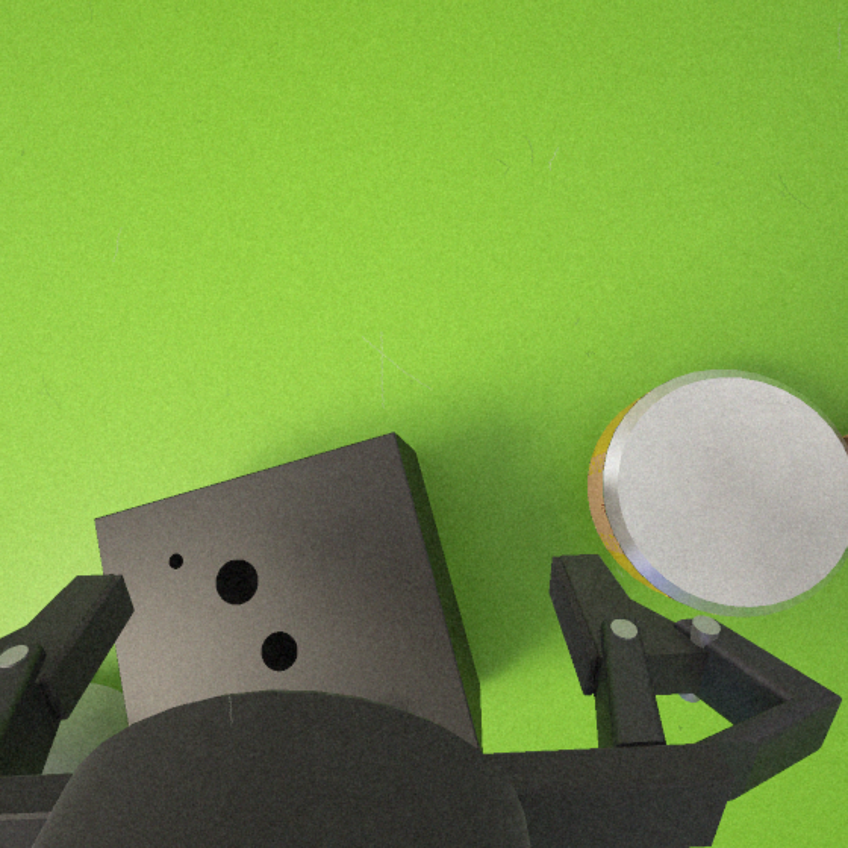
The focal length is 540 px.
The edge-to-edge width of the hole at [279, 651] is 1.1 cm.
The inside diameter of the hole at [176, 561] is 0.5 cm.
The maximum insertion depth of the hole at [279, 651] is 1.8 cm.
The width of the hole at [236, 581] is 1.4 cm.
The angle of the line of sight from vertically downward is 10°.
